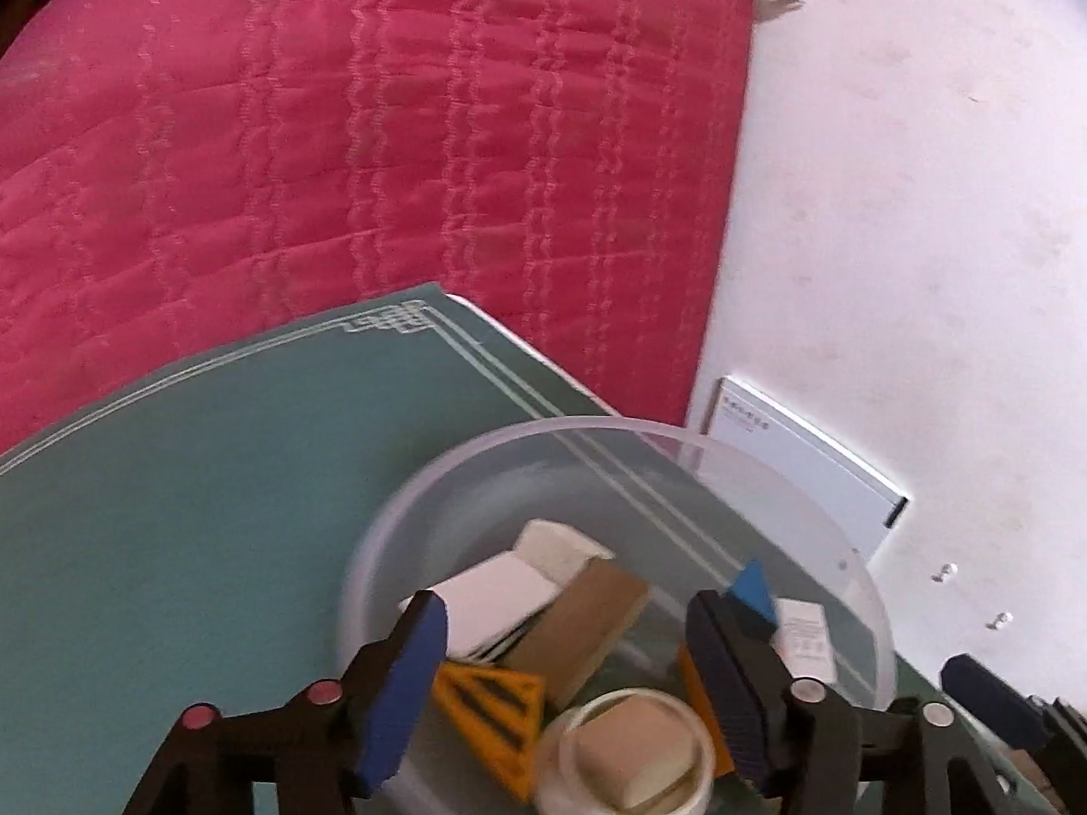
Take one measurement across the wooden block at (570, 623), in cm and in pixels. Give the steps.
Real size ≈ 2.9 cm
Edges: (549, 605), (608, 654)
Size in pixels = √((608 - 549)² + (654 - 605)²) = 77 px
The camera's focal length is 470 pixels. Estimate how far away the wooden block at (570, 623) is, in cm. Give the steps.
Depth = focal length × real size / size in pixels = 470 × 2.9 / 77 = 17.7 cm
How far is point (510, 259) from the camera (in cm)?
49.9
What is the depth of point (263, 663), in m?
0.16
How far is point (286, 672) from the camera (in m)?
0.16
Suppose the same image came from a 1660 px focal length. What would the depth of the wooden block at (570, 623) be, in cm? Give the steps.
Depth = focal length × real size / size in pixels = 1660 × 2.9 / 77 = 62.5 cm
